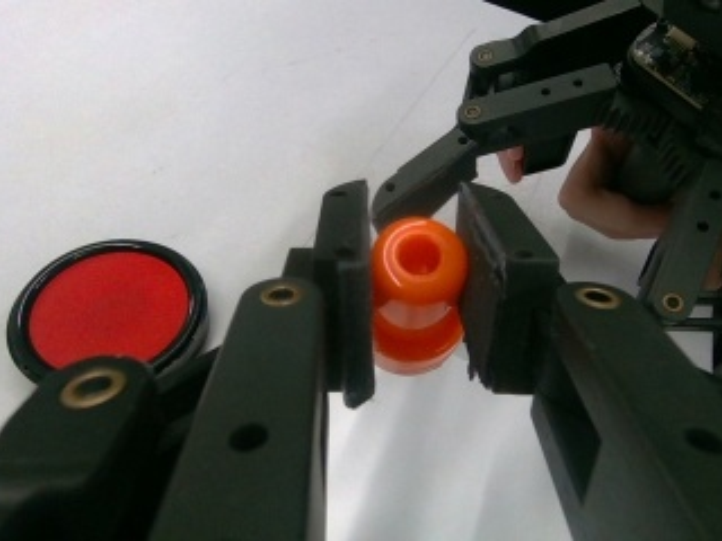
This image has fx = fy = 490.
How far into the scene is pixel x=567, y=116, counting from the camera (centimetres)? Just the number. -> 15.4
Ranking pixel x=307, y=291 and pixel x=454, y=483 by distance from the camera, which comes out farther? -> pixel x=454, y=483
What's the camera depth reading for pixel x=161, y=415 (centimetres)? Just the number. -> 6.8
